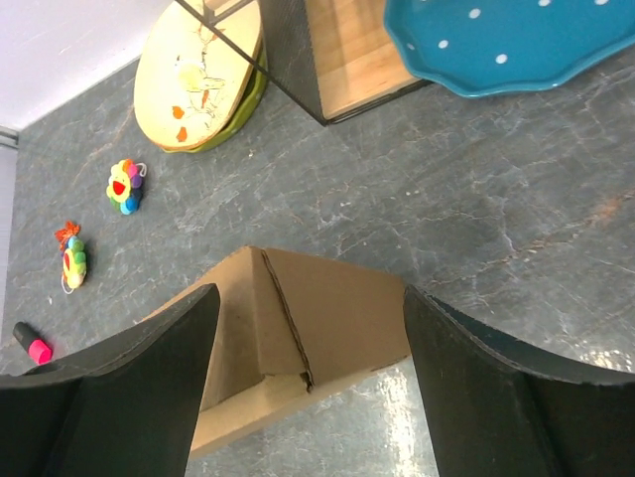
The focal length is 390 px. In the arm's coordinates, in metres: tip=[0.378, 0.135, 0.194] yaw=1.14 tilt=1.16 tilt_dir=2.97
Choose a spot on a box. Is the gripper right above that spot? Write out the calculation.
Box: at (310, 325)
Spot straight below the gripper: (431, 309)
Error right in the picture: about -0.007 m
Error up in the picture: about -0.012 m
Picture right, in the arm's axes = (cos(yaw), sin(yaw)) = (cos(1.14), sin(1.14)) = (0.418, 0.909)
Picture up, in the arm's axes = (-sin(yaw), cos(yaw)) = (-0.909, 0.418)
Move = error right * picture right + error up * picture up = -0.007 * (0.418, 0.909) + (-0.012) * (-0.909, 0.418) = (0.008, -0.011) m
Goal = tip + move = (0.378, 0.135) + (0.008, -0.011) = (0.386, 0.124) m
Distance to move = sqrt(0.008^2 + (-0.011)^2) = 0.014 m
Lined up (within 0.02 m)? 0.014 < 0.02, so yes
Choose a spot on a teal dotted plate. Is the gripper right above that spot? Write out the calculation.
Teal dotted plate: at (477, 47)
Spot straight below the gripper: (431, 309)
Error right in the picture: about 0.058 m
Error up in the picture: about 0.188 m
Picture right, in the arm's axes = (cos(yaw), sin(yaw)) = (cos(1.14), sin(1.14)) = (0.418, 0.909)
Picture up, in the arm's axes = (-sin(yaw), cos(yaw)) = (-0.909, 0.418)
Move = error right * picture right + error up * picture up = 0.058 * (0.418, 0.909) + 0.188 * (-0.909, 0.418) = (-0.147, 0.131) m
Goal = tip + move = (0.378, 0.135) + (-0.147, 0.131) = (0.231, 0.266) m
Distance to move = sqrt((-0.147)^2 + 0.131^2) = 0.197 m
Lined up (within 0.02 m)? 0.197 >= 0.02, so no
